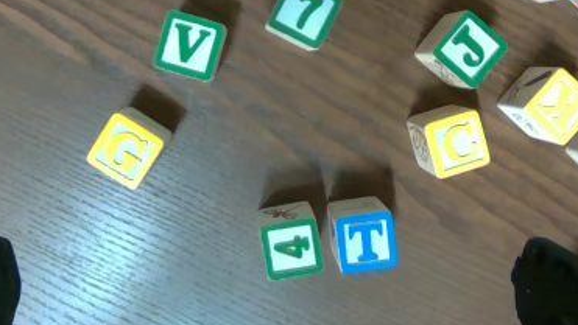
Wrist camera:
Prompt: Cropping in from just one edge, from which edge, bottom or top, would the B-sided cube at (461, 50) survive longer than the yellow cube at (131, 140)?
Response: Bottom.

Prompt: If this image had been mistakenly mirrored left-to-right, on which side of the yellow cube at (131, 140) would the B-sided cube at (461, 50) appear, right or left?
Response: Left.

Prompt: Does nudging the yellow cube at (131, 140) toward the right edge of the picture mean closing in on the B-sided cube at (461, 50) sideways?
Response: Yes.

